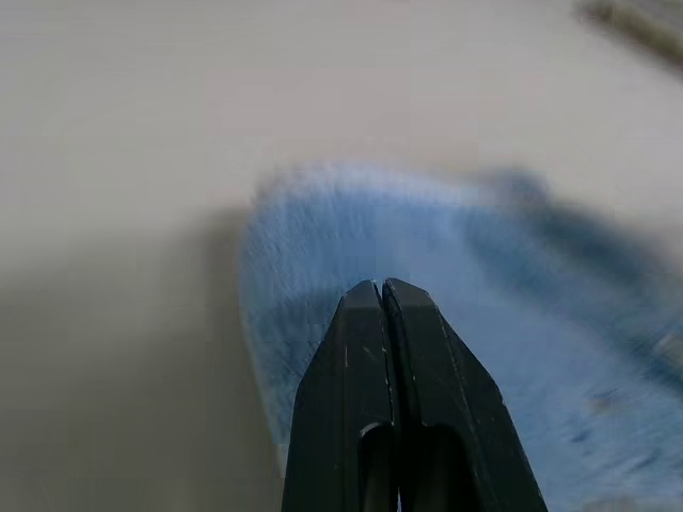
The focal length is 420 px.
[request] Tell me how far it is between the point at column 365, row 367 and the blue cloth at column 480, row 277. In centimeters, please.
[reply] 8.5 cm
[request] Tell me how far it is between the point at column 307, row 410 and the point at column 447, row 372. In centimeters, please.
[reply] 2.2 cm
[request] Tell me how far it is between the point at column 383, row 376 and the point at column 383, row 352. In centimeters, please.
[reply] 0.5 cm
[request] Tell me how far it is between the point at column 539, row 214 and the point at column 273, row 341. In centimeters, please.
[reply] 12.5 cm
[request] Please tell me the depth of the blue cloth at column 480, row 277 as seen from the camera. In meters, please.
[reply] 0.138 m
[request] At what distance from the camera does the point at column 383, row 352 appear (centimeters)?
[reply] 6.9 cm
